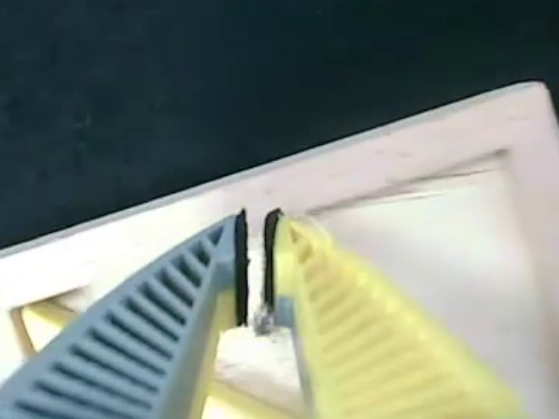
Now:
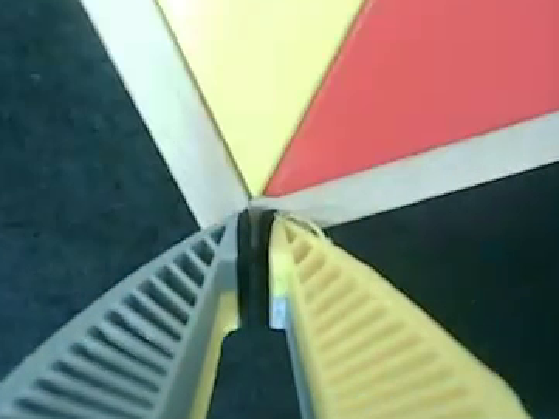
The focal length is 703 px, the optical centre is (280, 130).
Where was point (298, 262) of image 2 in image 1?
moved
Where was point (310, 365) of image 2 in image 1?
moved
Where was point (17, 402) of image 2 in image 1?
on the gripper
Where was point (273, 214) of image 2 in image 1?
moved
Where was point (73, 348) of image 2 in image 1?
on the gripper
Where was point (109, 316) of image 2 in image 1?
on the gripper
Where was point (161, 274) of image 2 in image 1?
on the gripper
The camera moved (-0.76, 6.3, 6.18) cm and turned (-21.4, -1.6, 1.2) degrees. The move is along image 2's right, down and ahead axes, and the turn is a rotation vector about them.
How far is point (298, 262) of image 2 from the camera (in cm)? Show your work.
In image 1: it moved, so can't triangulate
Depth ~ 11.2 cm
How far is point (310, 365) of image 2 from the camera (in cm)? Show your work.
In image 1: it moved, so can't triangulate
Depth ~ 9.4 cm
